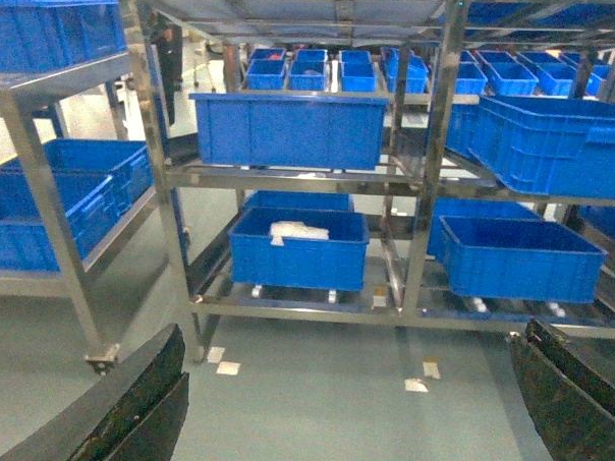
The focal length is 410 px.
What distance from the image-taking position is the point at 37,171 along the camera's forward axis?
3.138ft

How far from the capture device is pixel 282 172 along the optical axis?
1.03m

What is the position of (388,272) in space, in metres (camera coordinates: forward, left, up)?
(1.538, -0.304, -0.158)

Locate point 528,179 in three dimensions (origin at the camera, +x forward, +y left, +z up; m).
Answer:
(0.848, -0.463, 0.107)

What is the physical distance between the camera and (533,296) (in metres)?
1.23

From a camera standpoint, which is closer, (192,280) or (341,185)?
(341,185)

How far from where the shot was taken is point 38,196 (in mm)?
990

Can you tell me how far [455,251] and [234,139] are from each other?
28.53 inches

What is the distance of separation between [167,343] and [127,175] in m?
1.52

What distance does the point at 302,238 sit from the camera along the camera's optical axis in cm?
122.3

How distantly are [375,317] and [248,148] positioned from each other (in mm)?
587

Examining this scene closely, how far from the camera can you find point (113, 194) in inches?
53.74

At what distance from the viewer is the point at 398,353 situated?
4.542 ft

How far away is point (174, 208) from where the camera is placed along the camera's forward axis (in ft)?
3.54

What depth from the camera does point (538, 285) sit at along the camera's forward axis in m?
1.21

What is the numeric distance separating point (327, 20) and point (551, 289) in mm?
1005

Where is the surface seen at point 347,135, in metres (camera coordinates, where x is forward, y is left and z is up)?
(1.007, -0.098, 0.231)

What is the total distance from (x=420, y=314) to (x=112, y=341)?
105.4 centimetres

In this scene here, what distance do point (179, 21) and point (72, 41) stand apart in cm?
31.7

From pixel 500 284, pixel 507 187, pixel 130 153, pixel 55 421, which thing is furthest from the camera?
pixel 130 153

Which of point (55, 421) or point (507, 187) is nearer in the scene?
point (55, 421)

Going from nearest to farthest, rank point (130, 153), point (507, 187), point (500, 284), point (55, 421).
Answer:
point (55, 421) < point (507, 187) < point (500, 284) < point (130, 153)
